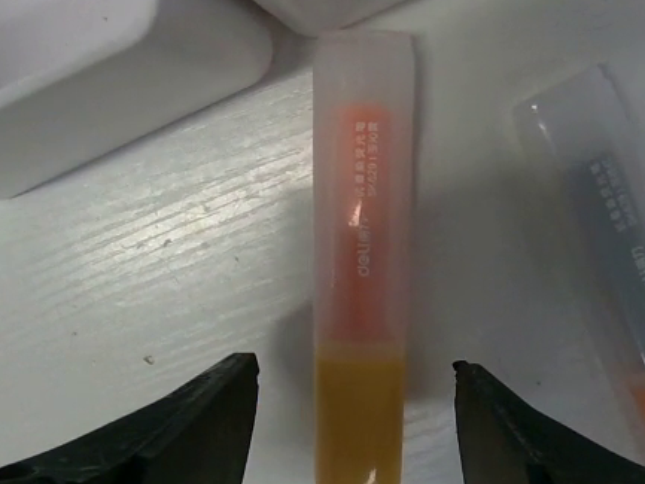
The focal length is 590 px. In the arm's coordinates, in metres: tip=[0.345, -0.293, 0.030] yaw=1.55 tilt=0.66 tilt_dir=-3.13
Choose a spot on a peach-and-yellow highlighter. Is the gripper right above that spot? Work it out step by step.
Peach-and-yellow highlighter: pixel (364, 70)
Going straight down, the gripper lands at: (351, 372)
Gap right in the picture ≈ 0.004 m
Gap up in the picture ≈ 0.072 m
Picture right, in the arm's axes = (cos(yaw), sin(yaw)) = (cos(1.55), sin(1.55)) = (0.021, 1.000)
Picture up, in the arm's axes = (-sin(yaw), cos(yaw)) = (-1.000, 0.021)
Move = gap right · picture right + gap up · picture up = 0.004 · (0.021, 1.000) + 0.072 · (-1.000, 0.021) = (-0.072, 0.006) m
New position = tip + move = (0.345, -0.293) + (-0.072, 0.006) = (0.273, -0.287) m
Length of the move = √((-0.072)² + 0.006²) = 0.072 m
Lined up (within 0.02 m)? 0.072 ≥ 0.02, so no
